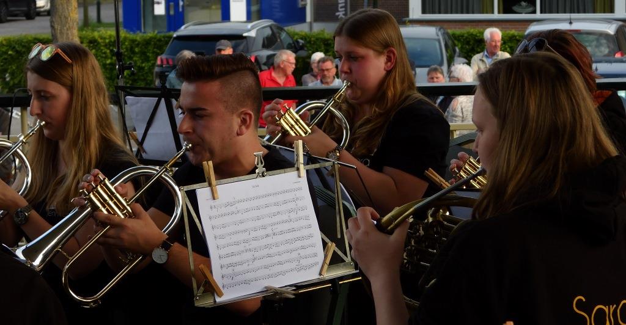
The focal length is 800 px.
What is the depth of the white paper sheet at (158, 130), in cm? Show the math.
Endpoints: (154, 97), (154, 160)
True size ~ 30.7 cm
Size in the image = 160 - 97 = 63 px
Depth = focal length * true size / size in the image = 800 * 30.7 / 63 = 389.8 cm
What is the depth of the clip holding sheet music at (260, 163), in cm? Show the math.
Endpoints: (256, 152), (262, 177)
True size ~ 7.0 cm
Size in the image = sqrt((262 - 256)**2 + (177 - 152)**2) = 26 px
Depth = focal length * true size / size in the image = 800 * 7.0 / 26 = 215.4 cm
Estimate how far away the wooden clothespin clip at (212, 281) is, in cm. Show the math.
Endpoints: (201, 264), (221, 297)
True size ~ 10.3 cm
Size in the image = sqrt((221 - 201)**2 + (297 - 264)**2) = 39 px
Depth = focal length * true size / size in the image = 800 * 10.3 / 39 = 211.3 cm
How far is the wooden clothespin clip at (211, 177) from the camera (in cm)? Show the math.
Endpoints: (206, 160), (215, 199)
True size ~ 10.6 cm
Size in the image = sqrt((215 - 206)**2 + (199 - 160)**2) = 40 px
Depth = focal length * true size / size in the image = 800 * 10.6 / 40 = 212.0 cm
